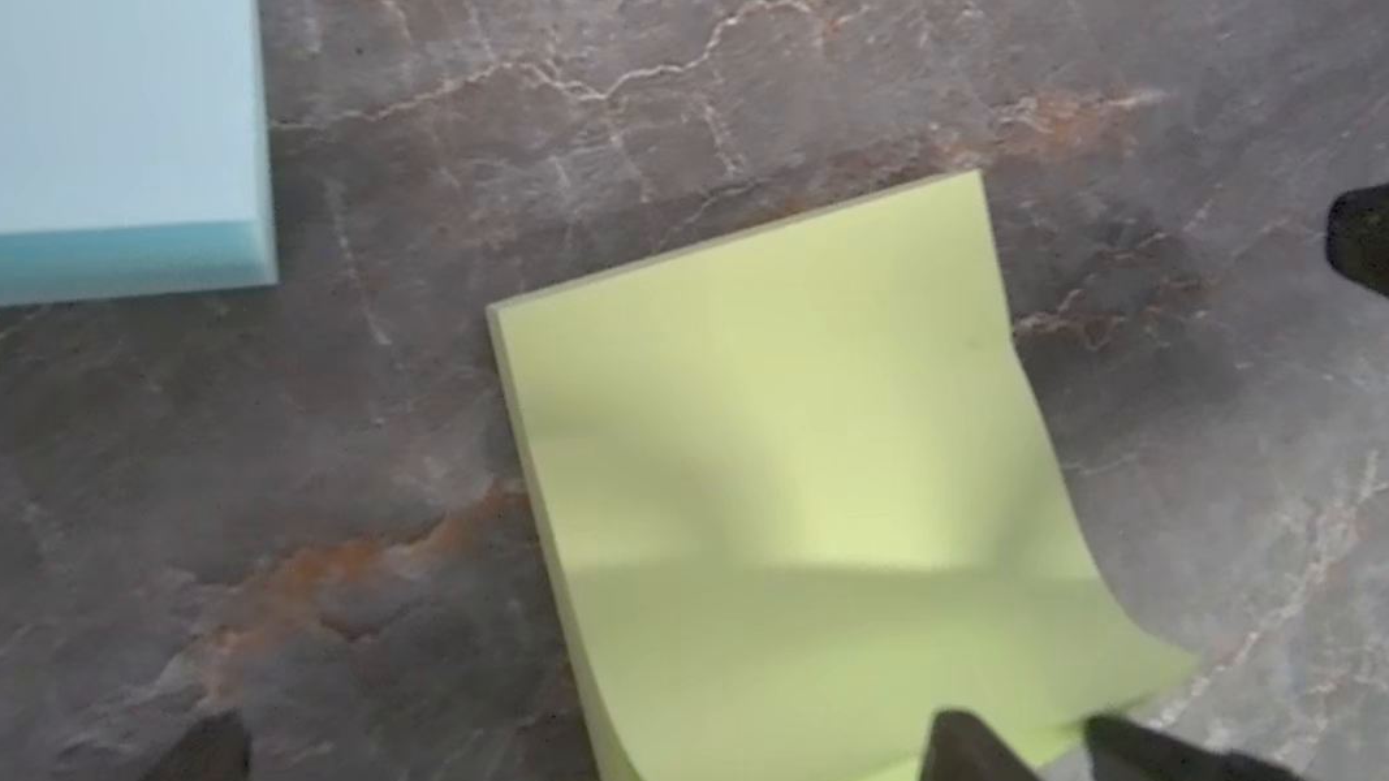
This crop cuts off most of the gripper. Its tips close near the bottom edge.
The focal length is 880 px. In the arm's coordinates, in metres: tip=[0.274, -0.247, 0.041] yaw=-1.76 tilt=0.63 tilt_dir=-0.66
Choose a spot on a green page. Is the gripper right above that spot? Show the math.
Green page: at (820, 569)
Going straight down, the gripper lands at: (509, 681)
Error right in the picture ≈ 0.046 m
Error up in the picture ≈ 0.012 m
Picture right, in the arm's axes = (cos(yaw), sin(yaw)) = (cos(-1.76), sin(-1.76)) = (-0.188, -0.982)
Picture up, in the arm's axes = (-sin(yaw), cos(yaw)) = (0.982, -0.188)
Move = error right * picture right + error up * picture up = 0.046 * (-0.188, -0.982) + 0.012 * (0.982, -0.188) = (0.003, -0.047) m
Goal = tip + move = (0.274, -0.247) + (0.003, -0.047) = (0.277, -0.294) m
Distance to move = sqrt(0.003^2 + (-0.047)^2) = 0.047 m
Lined up (within 0.02 m)? 0.047 >= 0.02, so no
